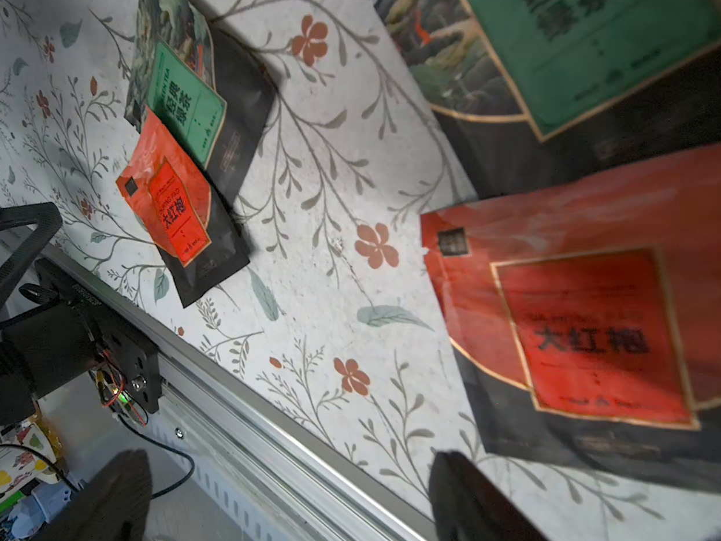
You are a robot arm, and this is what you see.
What's the distance from my viewpoint to the point at (606, 150) (mm)? Answer in JSON.
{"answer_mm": 107}

In this picture, how far from the camera is the point at (18, 474) (mm)? Answer in JSON.
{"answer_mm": 522}

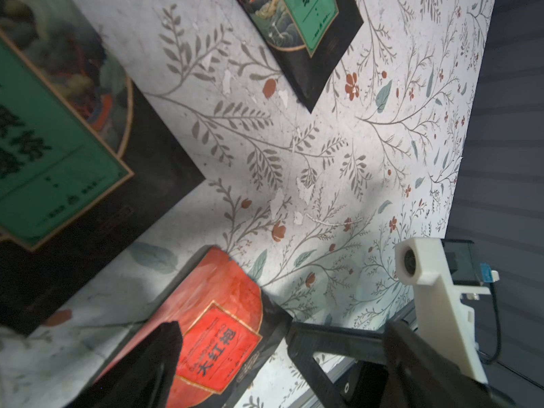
What's the distance from my viewpoint to the point at (341, 22) (mm)? Answer in JSON.
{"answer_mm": 143}

In this picture, how far from the camera is the point at (330, 252) (mm)? Answer in JSON.
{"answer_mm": 192}

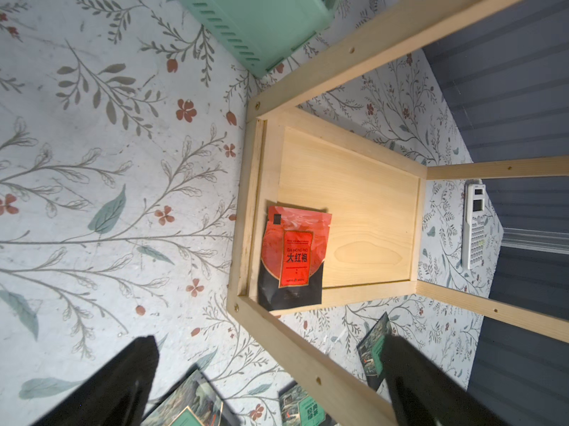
What's the distance from my viewpoint to the point at (524, 258) (mm)? Answer in JSON.
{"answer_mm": 717}

In this picture, how far from the camera is the point at (537, 390) (mm)? Answer in JSON.
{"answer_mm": 588}

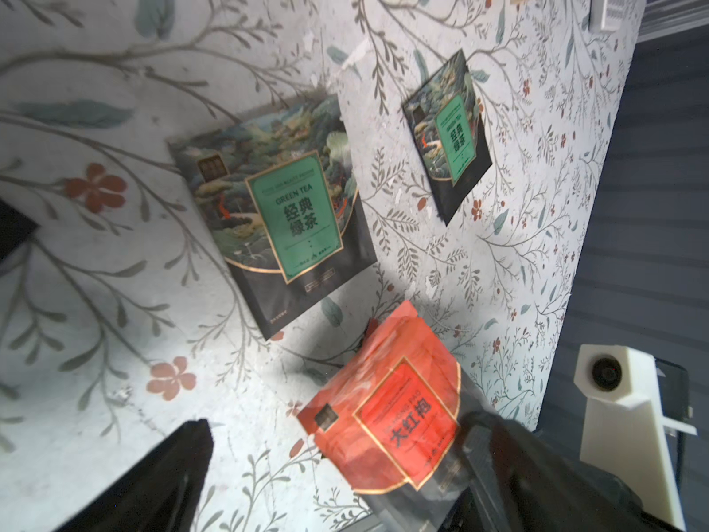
What's the distance from my viewpoint to the point at (485, 139) (mm)? Answer in JSON.
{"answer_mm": 249}

In this picture, how far from the camera is the point at (251, 157) (mm)? Answer in JSON.
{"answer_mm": 125}

